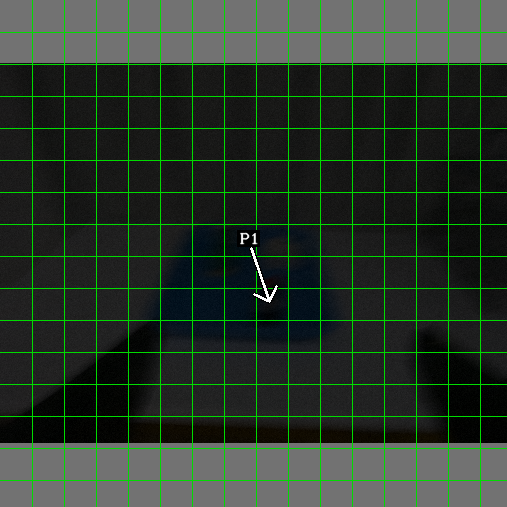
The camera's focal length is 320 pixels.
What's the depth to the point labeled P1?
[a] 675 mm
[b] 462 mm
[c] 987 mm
[b]

